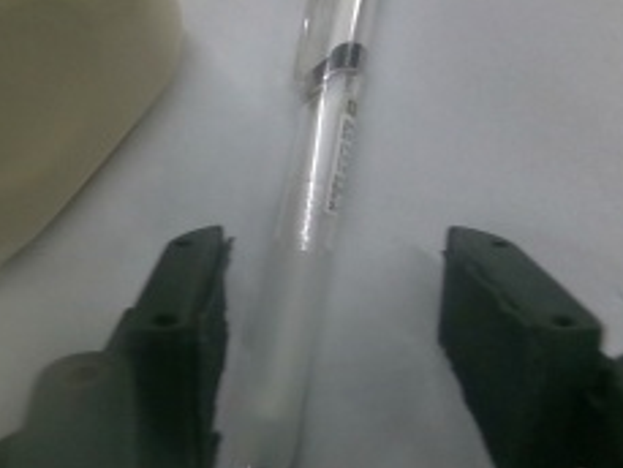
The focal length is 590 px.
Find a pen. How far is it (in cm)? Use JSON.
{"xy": [327, 153], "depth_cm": 12.2}
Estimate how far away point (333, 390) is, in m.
0.113
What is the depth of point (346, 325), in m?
0.115
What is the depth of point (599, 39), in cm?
12.3
